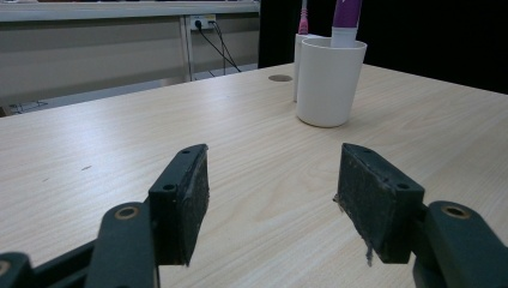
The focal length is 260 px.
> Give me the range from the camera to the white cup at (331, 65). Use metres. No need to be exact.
about 0.28 metres
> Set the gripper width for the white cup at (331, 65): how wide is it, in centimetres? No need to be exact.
about 7 centimetres
